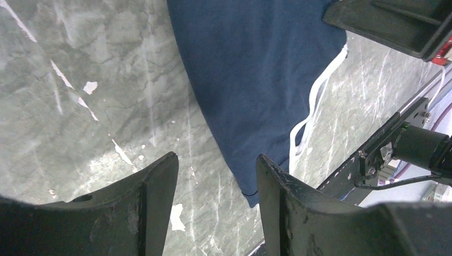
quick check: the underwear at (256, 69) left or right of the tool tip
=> Right
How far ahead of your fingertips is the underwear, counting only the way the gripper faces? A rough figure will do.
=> 8 cm
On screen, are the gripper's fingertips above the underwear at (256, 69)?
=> No
